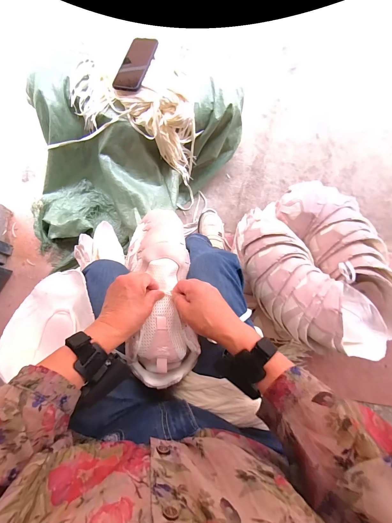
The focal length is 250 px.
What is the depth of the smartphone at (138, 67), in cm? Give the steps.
Opposite edges: (149, 38), (123, 91)
True size across the line of sight ≈ 16.2 cm
Size in pixels = √((149 − 123)² + (91 − 38)²) = 59 px
Depth = focal length × true size / size in pixels = 250 × 16.2 / 59 = 68.6 cm
